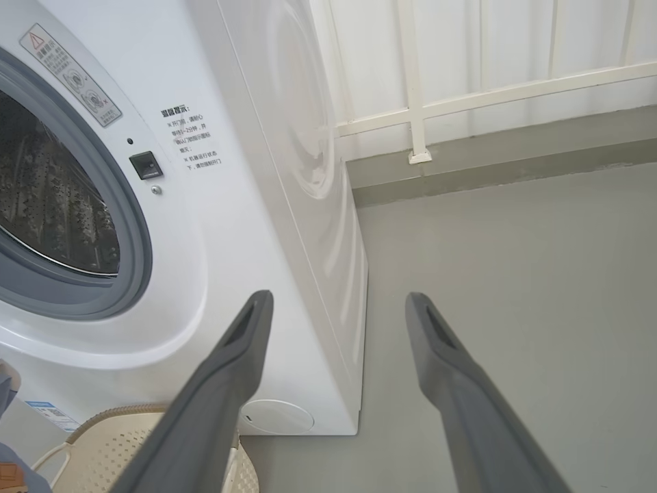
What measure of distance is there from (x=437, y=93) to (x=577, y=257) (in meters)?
0.59

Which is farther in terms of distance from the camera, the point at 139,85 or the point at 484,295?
the point at 484,295

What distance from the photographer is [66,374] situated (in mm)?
470

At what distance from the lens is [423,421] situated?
1.541 ft

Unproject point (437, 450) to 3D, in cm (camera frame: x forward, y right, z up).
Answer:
(43.3, 14.4, -26.9)

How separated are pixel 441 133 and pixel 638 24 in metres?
0.55

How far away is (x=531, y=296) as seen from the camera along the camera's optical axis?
0.60 meters

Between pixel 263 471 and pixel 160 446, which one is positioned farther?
pixel 263 471

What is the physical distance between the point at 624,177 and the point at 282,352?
3.257 ft

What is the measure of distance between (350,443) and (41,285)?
18.59 inches

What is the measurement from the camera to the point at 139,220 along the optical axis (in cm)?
31.8

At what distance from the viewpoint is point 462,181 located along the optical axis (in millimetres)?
976

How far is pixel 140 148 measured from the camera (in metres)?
0.27

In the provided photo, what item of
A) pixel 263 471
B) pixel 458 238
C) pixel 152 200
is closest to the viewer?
pixel 152 200

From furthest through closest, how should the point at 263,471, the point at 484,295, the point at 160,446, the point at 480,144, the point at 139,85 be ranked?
the point at 480,144, the point at 484,295, the point at 263,471, the point at 139,85, the point at 160,446

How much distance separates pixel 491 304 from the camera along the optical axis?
614 millimetres

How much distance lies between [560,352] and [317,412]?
0.38 meters

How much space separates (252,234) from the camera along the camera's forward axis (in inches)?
11.26

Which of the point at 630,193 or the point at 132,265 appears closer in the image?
the point at 132,265

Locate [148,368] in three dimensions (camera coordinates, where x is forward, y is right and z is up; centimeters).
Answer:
(42.8, -23.2, -15.9)

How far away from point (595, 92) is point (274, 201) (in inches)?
45.42

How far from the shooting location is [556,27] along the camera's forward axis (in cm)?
82.5

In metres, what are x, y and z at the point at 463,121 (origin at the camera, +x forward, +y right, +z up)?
(1.053, 0.432, 0.397)
